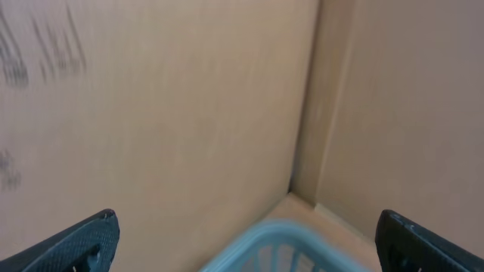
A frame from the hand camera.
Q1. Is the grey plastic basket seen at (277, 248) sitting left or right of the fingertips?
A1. Right, as far as I can tell.

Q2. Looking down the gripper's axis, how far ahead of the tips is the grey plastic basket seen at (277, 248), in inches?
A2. Estimated 8.7 in.

